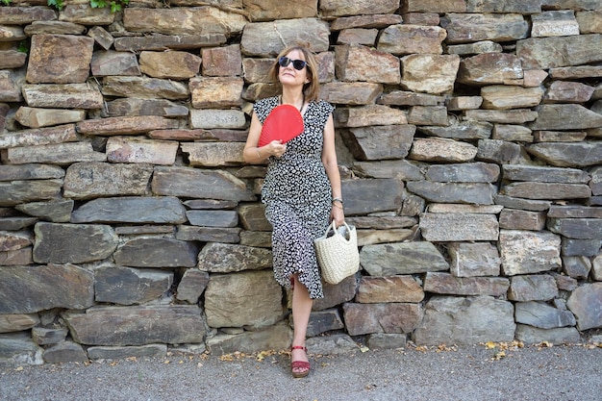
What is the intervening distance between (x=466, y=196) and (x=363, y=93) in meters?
0.95

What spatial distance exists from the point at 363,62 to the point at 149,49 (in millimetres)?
1330

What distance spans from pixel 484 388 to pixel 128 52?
9.46 feet

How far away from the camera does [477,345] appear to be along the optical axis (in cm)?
373

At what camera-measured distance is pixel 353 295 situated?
367 cm

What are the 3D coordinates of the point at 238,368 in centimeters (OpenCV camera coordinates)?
(-38, 102, 342)

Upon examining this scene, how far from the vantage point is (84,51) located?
3408mm

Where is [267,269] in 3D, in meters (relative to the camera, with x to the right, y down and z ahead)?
(-0.22, 0.45, 3.66)

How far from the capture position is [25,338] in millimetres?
3520

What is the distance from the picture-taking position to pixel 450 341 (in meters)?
3.74

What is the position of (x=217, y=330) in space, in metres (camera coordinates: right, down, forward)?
(-0.54, 0.85, 3.68)

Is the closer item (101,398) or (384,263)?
(101,398)

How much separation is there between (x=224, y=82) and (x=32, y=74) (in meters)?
1.14

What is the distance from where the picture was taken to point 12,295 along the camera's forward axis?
344 cm

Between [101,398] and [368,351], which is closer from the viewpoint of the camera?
[101,398]

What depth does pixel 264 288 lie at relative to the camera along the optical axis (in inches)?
144

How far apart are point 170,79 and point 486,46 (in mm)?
2010

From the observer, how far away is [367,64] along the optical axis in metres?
3.55

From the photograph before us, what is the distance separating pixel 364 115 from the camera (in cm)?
357

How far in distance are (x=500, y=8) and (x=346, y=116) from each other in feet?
3.95
